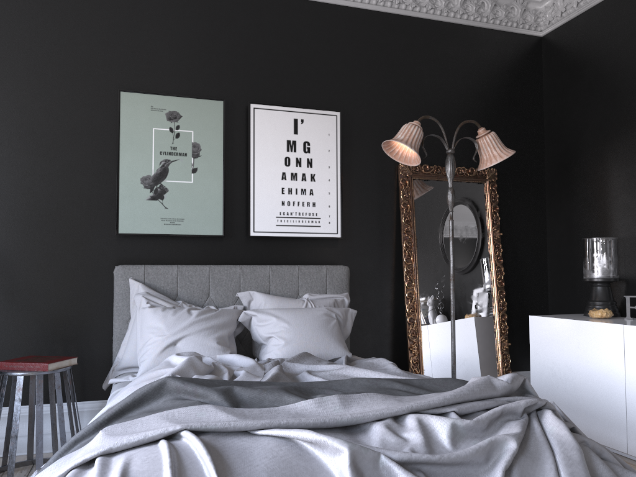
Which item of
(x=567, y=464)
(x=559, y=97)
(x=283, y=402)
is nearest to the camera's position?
(x=567, y=464)

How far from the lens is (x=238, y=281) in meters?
4.15

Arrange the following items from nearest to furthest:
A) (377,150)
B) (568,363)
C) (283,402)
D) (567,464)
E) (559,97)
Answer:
(567,464) → (283,402) → (568,363) → (377,150) → (559,97)

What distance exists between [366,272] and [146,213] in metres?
1.83

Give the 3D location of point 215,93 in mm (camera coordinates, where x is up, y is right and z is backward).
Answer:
(1228, -804, -4332)

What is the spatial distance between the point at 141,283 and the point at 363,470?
2.58m

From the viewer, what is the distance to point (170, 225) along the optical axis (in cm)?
413

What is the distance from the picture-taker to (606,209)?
4586 mm

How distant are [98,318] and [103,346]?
0.69ft

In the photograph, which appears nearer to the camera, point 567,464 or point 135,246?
point 567,464

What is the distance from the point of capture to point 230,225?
170 inches

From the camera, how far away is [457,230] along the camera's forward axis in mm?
4864

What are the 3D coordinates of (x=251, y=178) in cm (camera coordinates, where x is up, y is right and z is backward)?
(56, -53, -433)

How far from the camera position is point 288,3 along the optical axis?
14.9ft

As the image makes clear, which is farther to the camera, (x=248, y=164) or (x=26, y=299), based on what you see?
(x=248, y=164)

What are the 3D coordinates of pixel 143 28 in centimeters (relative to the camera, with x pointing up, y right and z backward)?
(168, -133, -418)

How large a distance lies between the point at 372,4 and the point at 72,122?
266cm

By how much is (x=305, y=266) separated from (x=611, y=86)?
2.93m

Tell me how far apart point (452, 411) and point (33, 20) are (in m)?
3.87

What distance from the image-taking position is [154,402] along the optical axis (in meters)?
2.14

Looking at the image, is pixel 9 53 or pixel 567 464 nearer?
pixel 567 464

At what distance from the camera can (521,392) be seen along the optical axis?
2.53 metres

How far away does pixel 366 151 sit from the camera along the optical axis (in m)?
4.71
